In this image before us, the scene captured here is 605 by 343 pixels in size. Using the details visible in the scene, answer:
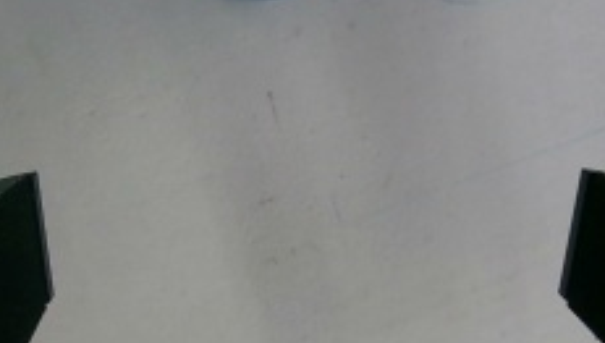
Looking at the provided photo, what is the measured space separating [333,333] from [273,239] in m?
0.055

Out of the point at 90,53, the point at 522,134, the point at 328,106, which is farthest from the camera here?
the point at 522,134

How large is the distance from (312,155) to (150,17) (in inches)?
3.38

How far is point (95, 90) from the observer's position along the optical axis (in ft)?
0.701

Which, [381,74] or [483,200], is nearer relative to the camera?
[381,74]

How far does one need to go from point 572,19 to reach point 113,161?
0.199 meters

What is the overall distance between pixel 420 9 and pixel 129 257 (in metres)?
0.157

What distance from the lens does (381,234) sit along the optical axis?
25.6 cm

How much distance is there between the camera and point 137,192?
0.228m

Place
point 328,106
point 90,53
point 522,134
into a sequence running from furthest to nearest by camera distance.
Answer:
1. point 522,134
2. point 328,106
3. point 90,53

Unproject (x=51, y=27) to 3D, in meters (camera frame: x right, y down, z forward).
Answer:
(-0.094, -0.054, 0.204)

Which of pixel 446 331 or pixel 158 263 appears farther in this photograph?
pixel 446 331

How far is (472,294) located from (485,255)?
0.78 inches

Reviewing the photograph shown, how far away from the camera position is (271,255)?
0.812 feet

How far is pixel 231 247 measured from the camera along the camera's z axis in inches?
9.55

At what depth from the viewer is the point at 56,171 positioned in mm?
218

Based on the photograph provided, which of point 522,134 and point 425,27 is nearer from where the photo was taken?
point 425,27

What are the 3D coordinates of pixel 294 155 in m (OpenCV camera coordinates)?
(-0.004, -0.007, 0.238)

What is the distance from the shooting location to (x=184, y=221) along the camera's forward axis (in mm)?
235

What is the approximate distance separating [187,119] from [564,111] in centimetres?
16.3

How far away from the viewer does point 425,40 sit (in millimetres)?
238

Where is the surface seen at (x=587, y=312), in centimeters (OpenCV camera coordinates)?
(4.6, 2.3, 9.8)

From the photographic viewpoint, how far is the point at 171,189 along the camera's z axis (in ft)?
0.756
